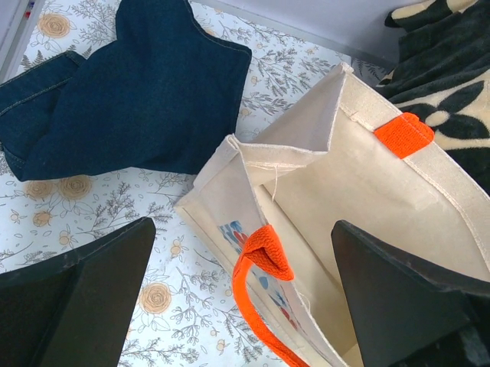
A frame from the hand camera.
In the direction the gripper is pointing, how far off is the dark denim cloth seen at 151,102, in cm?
~21.7 centimeters
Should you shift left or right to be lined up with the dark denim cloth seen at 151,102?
Left
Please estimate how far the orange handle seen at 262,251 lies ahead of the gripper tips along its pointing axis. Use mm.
~8 millimeters
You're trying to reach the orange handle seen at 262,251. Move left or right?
Right
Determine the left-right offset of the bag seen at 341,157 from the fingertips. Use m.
0.099 meters right
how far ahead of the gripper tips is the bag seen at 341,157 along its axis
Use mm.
~135 millimeters
